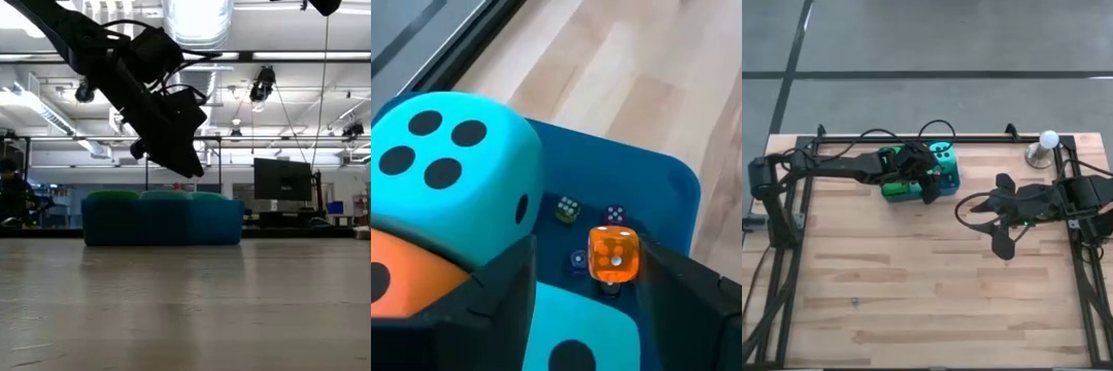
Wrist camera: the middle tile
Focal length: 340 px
Question: how far do I still have to push forward to be even with the blue tray at pixel (677, 191)
Answer: 7.0 centimeters

Question: Would lining up on the blue tray at pixel (677, 191) mean heading right?
Answer: yes

